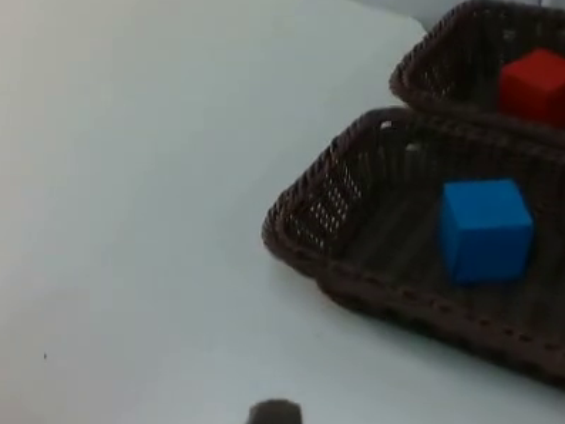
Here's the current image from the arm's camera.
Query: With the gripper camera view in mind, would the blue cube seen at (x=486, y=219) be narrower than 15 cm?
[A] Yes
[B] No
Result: [A]
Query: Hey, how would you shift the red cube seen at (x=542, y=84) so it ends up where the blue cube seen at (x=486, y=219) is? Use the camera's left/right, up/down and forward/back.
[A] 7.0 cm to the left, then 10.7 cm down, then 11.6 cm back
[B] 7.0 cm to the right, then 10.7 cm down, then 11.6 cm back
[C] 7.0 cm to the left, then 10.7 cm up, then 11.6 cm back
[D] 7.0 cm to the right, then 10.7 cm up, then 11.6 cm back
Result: [A]
